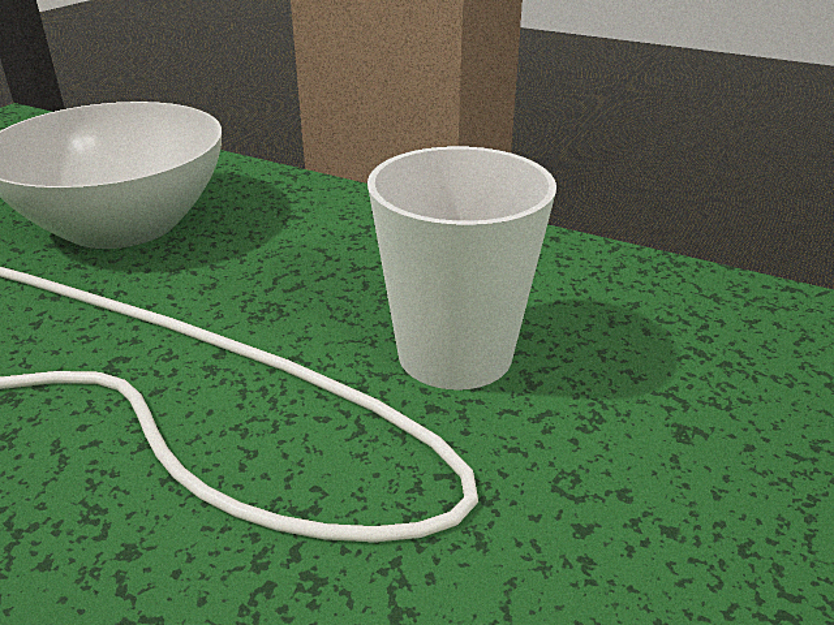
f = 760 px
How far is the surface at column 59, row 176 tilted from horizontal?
53 deg.
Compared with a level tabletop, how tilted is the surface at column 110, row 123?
70 deg.
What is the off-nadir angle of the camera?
56 deg.
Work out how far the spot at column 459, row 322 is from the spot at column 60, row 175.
31.1 cm.
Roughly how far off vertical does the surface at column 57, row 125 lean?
15 deg.
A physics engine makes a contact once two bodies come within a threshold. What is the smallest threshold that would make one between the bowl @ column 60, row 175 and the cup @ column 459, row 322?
14.0 cm.
